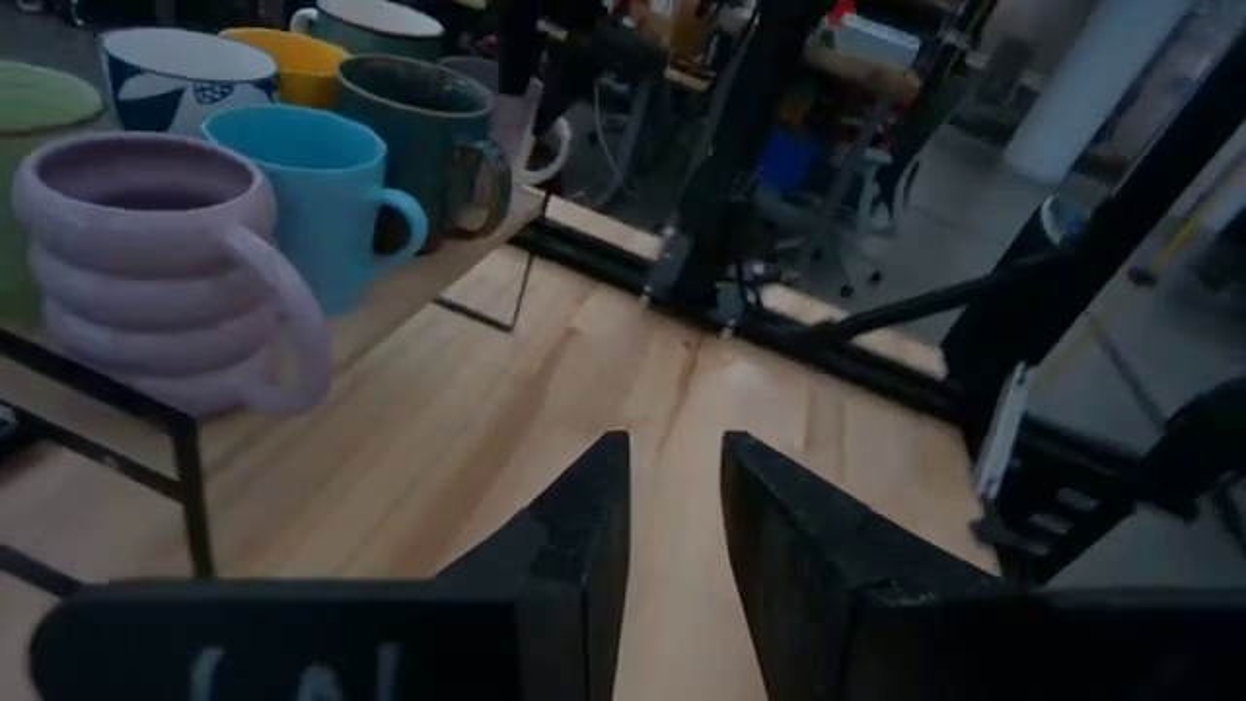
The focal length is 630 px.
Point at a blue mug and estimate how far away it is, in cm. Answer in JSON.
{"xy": [318, 152], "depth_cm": 35.8}
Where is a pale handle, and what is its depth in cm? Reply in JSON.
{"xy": [269, 398], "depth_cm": 27.4}
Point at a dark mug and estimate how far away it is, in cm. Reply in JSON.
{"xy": [439, 117], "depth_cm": 37.2}
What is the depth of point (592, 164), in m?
3.24
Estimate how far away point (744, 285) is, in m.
0.79
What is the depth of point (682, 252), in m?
0.81
